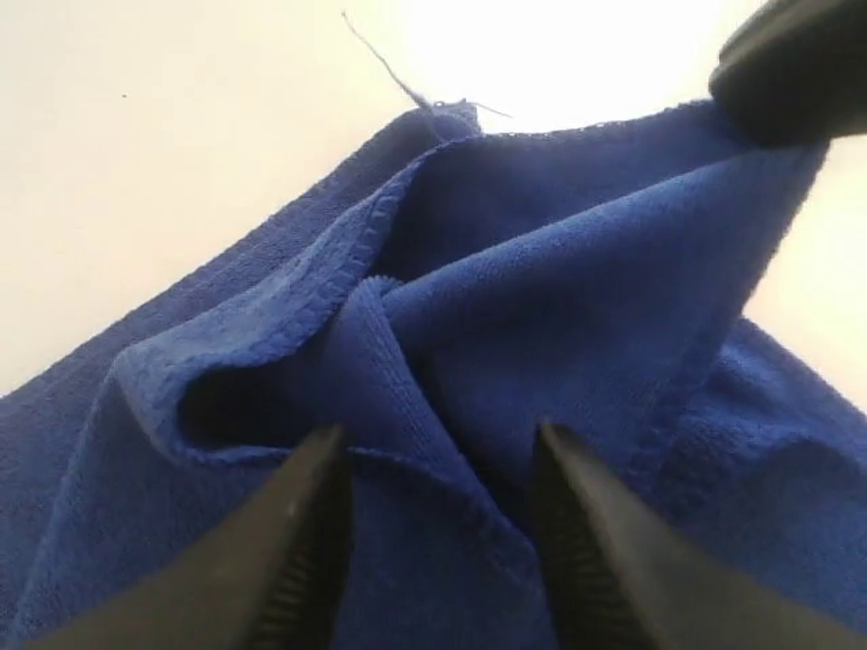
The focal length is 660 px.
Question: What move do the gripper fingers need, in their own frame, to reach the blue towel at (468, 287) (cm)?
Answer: 0.7cm right, then 2.1cm up, then 4.0cm forward

